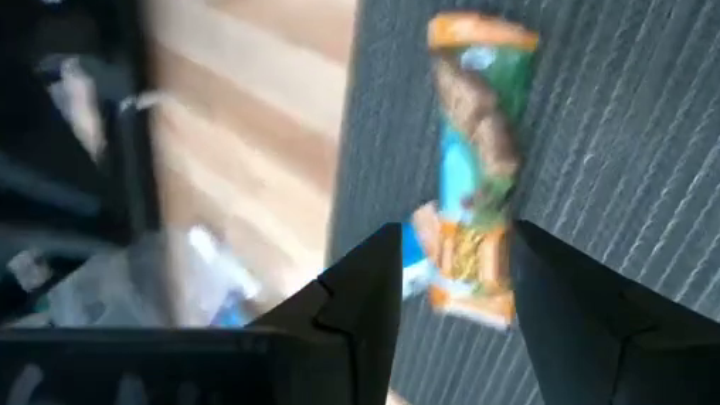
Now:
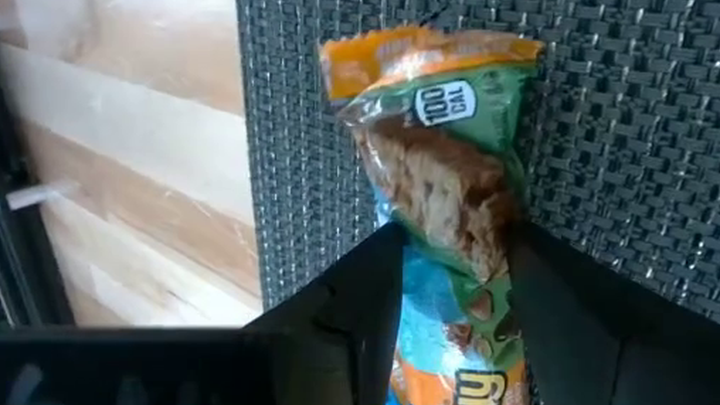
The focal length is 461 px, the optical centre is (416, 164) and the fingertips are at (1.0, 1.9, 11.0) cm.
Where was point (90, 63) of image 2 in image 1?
[230, 10]
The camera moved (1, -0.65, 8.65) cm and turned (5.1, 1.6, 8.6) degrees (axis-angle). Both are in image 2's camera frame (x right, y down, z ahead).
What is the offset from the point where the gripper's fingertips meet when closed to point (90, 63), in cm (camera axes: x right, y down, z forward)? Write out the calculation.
In image 1: (230, 10)
Lens distortion: small
Without the rotation = (230, 10) rotated by (-5.1, -1.6, -8.6) degrees = (202, 83)
Shift in x = 202 - 90 = 112 px
Pixels from centre = 202 - 416 = -214 px
Depth = (focal length * move right - pixels from centre * move ahead) / shift = (461 * 1 - (-214) * 8.65) / 112 = (461 - (-1851.1)) / 112 = 2312.1 / 112 = 20.6 cm
Right of the camera ≈ -14.8 cm
Down from the camera ≈ -4.6 cm
Offset = (right, down, depth) - fingertips = (-14.8, -4.6, 20.6) - (1.0, 1.9, 11.0) = (-15.8, -6.5, 9.6) cm
Would the fingertips close on that exact spot? no
